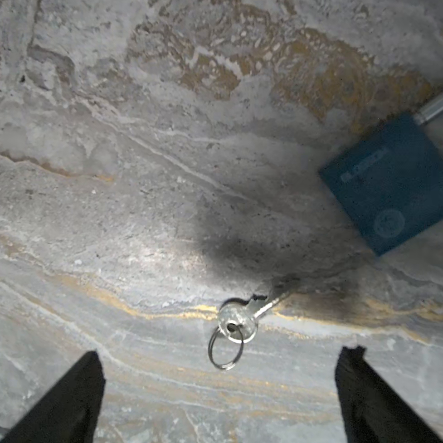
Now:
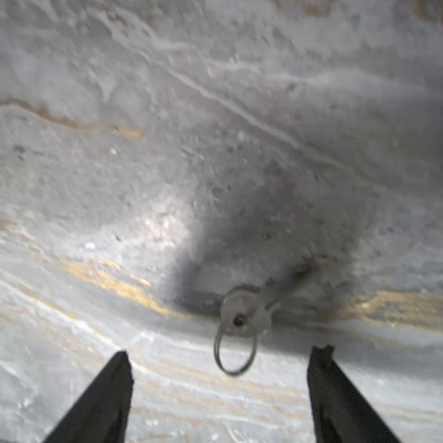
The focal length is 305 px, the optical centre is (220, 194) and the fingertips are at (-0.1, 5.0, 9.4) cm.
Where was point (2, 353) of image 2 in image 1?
[12, 351]
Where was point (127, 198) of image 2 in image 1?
[104, 225]
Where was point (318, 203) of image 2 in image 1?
[235, 226]
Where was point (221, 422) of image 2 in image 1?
[180, 407]
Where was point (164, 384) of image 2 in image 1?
[135, 374]
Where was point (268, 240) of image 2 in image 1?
[203, 254]
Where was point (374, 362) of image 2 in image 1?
[290, 351]
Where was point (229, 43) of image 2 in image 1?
[167, 118]
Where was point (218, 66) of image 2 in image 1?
[161, 133]
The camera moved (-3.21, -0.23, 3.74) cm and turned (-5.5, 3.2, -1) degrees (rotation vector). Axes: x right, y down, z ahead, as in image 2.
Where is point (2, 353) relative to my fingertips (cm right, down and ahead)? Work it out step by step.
In image 1: (12, 351)
Lens distortion: small
Corrected for the turn = (12, 351) rotated by (5.5, -3.2, 1) degrees = (-7, 317)
Shift in y = 317 - 353 = -36 px
Pixels from centre = 317 - 194 = 123 px
Depth = (focal length · move down - pixels from centre · move ahead) / shift = (305 · (-0.23) - 123 · 3.74) / (-36) = (-70.15 - 460.02) / (-36) = -530.17 / (-36) = 14.7 cm
Right of the camera ≈ -10.5 cm
Down from the camera ≈ 7.2 cm
From the fingertips = (right, down, depth) - fingertips = (-10.5, 7.2, 14.7) - (-0.1, 5.0, 9.4) = (-10.4, 2.2, 5.3) cm
Would the fingertips close on that exact spot? no
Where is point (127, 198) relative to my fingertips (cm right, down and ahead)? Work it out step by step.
In image 1: (104, 225)
Lens distortion: small
Corrected for the turn = (104, 225) rotated by (5.5, -3.2, 1) degrees = (84, 194)
Shift in x = 84 - 127 = -43 px
Pixels from centre = 84 - 220 = -136 px
Depth = (focal length · move right - pixels from centre · move ahead) / shift = (305 · (-3.21) - (-136) · 3.74) / (-43) = (-979.05 - (-508.64)) / (-43) = -470.41 / (-43) = 10.9 cm
Right of the camera = (x - centre x) · depth / focal length = (127 - 220) · 10.9 / 305 = -3.3 cm
Down from the camera = (y - centre y) · depth / focal length = (198 - 194) · 10.9 / 305 = 0.1 cm
From the fingertips = (right, down, depth) - fingertips = (-3.3, 0.1, 10.9) - (-0.1, 5.0, 9.4) = (-3.2, -4.9, 1.5) cm
Would the fingertips close on that exact spot? no
